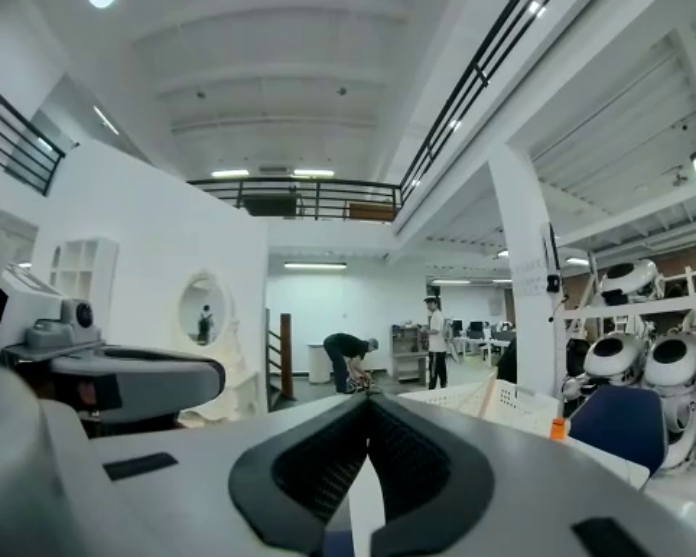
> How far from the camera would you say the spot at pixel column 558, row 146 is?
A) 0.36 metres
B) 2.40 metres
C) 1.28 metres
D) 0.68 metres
C
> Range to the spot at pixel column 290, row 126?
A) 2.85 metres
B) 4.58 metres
B
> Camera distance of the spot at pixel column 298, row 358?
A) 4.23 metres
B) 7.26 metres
A
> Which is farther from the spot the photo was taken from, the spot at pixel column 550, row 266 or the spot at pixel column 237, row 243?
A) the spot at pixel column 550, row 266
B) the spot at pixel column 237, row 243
B
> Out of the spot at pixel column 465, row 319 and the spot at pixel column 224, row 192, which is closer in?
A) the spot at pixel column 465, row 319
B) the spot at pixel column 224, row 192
B
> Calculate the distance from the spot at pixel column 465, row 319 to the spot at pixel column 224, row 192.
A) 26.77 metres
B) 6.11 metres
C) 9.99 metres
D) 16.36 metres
B
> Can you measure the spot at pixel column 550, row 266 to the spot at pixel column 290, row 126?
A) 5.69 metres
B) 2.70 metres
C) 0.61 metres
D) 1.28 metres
A
